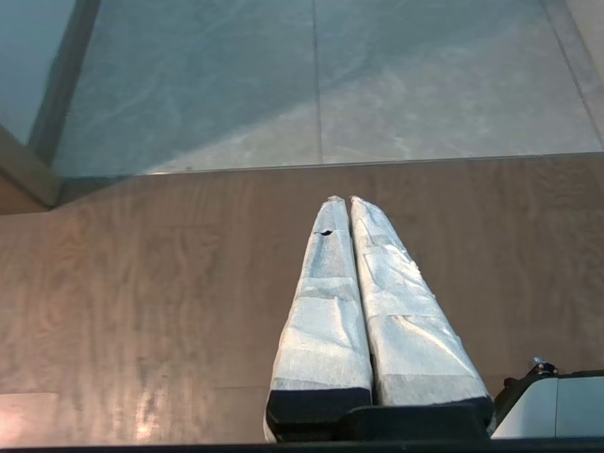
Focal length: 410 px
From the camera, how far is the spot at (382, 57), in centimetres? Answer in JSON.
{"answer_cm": 102.5}
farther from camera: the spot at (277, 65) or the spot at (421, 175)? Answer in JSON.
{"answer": "spot at (277, 65)"}
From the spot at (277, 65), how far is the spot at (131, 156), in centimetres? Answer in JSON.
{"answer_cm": 41.7}
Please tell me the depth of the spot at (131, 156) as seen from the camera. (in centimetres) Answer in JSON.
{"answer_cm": 92.5}
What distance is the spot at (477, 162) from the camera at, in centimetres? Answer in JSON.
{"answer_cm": 86.9}
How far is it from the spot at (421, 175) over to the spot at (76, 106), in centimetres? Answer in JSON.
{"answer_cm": 82.9}
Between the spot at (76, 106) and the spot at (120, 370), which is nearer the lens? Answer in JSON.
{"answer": "spot at (120, 370)"}
